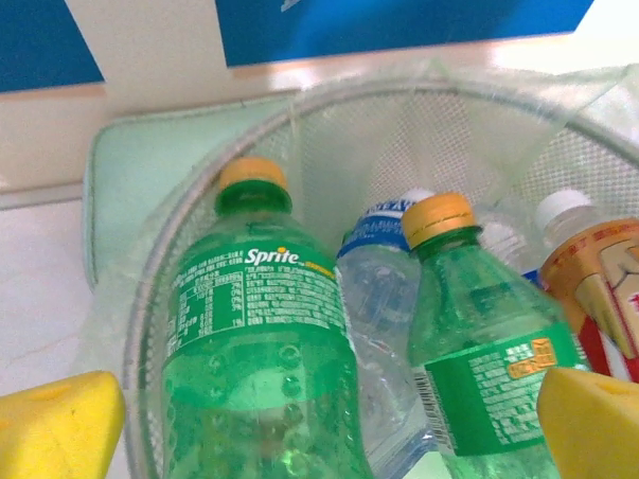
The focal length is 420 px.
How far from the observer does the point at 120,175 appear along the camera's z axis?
413 millimetres

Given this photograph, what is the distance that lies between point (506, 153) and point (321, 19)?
0.270 meters

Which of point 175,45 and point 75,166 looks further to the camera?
point 75,166

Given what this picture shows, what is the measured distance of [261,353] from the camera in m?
0.119

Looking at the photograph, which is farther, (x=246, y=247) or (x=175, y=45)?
(x=175, y=45)

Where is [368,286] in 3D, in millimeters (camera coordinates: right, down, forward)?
(25, 24, 212)

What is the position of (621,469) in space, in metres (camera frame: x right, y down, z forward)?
(0.051, 0.039, 0.069)

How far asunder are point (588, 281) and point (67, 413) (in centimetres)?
19.4

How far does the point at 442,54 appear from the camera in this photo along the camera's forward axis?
48.2cm

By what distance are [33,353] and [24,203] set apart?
0.196 metres

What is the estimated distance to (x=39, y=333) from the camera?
426 mm

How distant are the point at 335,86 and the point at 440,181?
3.49 inches

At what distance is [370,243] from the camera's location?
8.69 inches

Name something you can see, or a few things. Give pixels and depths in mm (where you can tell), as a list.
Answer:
- green Sprite bottle (252, 342): 121 mm
- clear blue-capped bottle (375, 289)

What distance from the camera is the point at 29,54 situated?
1.243 feet

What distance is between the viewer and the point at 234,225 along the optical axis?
15.5cm

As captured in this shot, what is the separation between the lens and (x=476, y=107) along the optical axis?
0.216 metres

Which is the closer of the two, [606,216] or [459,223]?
[459,223]
